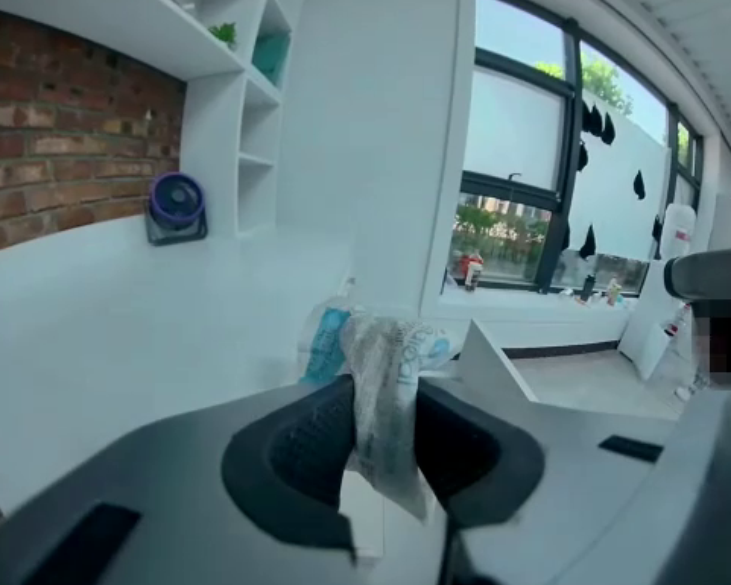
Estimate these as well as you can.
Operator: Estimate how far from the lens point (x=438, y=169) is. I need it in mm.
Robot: 940 millimetres
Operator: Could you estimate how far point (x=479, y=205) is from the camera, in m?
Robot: 1.303 metres
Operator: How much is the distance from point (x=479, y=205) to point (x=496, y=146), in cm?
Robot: 39.5 centimetres
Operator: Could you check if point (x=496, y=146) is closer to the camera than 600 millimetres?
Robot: no
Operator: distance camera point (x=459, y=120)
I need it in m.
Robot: 0.844 metres
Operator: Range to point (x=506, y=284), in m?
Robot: 1.476 metres
